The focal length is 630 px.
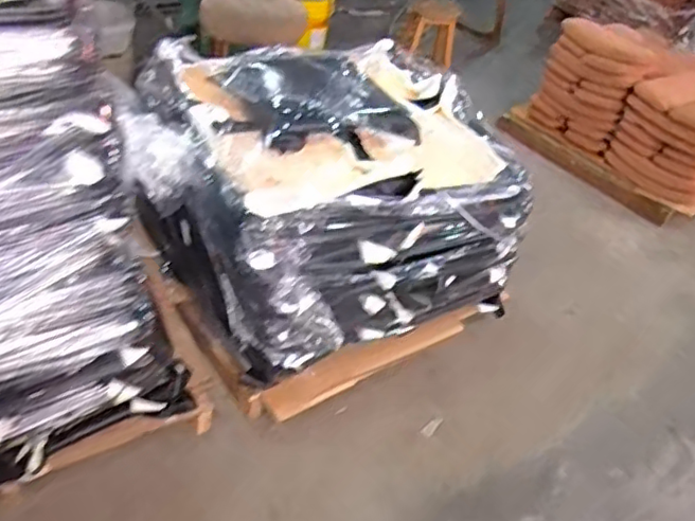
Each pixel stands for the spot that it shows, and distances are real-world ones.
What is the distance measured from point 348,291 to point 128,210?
658 mm

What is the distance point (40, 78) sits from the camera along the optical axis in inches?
37.05

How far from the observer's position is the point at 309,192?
1.551 m

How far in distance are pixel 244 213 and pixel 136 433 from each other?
2.081 ft

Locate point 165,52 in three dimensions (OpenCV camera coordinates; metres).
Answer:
(-0.547, -0.626, 1.859)

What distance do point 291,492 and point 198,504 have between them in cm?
24.5

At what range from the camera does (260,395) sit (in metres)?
1.746

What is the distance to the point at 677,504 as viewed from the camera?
180.9cm

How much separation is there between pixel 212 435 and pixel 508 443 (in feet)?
2.744

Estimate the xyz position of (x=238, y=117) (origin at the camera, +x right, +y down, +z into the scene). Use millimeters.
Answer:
(-304, -400, 1738)

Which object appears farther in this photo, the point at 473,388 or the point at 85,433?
the point at 473,388

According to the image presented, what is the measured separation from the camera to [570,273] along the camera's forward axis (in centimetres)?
253.5

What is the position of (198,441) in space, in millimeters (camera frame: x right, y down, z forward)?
(-397, 481, 1651)

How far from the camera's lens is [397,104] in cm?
193.9

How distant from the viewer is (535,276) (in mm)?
2450

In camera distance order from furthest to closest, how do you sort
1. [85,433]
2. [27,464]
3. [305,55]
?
1. [305,55]
2. [85,433]
3. [27,464]

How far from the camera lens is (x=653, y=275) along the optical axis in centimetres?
264.3

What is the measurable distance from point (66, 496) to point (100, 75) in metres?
1.020

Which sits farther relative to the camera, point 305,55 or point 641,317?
point 641,317

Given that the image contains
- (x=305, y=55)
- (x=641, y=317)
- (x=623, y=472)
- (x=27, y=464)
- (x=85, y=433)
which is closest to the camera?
(x=27, y=464)

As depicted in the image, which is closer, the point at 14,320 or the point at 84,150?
the point at 84,150

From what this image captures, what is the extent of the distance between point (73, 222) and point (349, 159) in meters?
0.759

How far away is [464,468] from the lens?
70.12 inches
